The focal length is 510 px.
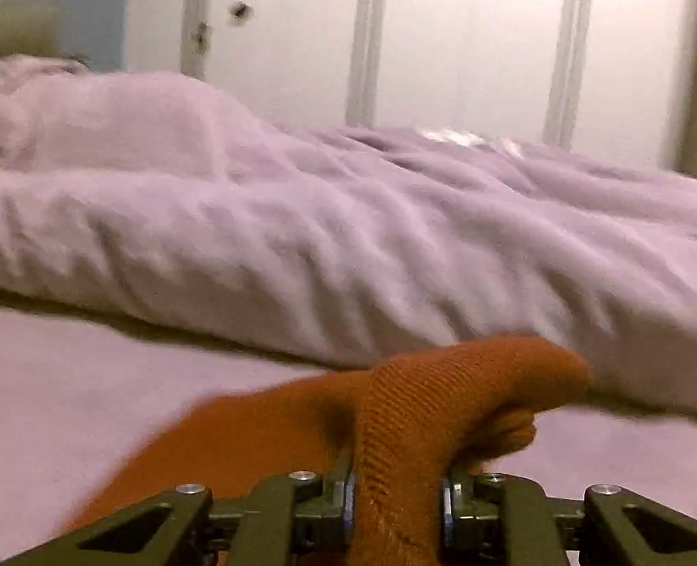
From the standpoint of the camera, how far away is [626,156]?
5.986 feet

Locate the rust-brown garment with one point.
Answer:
(397, 453)

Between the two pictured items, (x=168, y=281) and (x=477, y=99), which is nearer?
(x=168, y=281)

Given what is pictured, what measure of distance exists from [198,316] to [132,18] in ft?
7.743

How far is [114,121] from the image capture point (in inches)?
28.58

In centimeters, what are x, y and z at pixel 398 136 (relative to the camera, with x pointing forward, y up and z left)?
(105.4, 31.2, -10.2)

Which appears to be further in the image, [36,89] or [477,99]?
[477,99]

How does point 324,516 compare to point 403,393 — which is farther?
point 403,393

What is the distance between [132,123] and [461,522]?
792 millimetres

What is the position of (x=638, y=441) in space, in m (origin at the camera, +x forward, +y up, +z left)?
(0.329, -0.117, -0.219)

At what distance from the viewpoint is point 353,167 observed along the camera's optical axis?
29.59 inches

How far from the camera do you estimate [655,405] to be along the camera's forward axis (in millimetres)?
361

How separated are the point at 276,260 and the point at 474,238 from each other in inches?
6.53

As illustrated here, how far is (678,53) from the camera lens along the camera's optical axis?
1.594 m

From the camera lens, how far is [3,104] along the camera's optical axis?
0.761m

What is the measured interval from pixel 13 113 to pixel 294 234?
714 millimetres

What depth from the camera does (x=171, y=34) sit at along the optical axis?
2.124 m

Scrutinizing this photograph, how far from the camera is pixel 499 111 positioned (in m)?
1.915
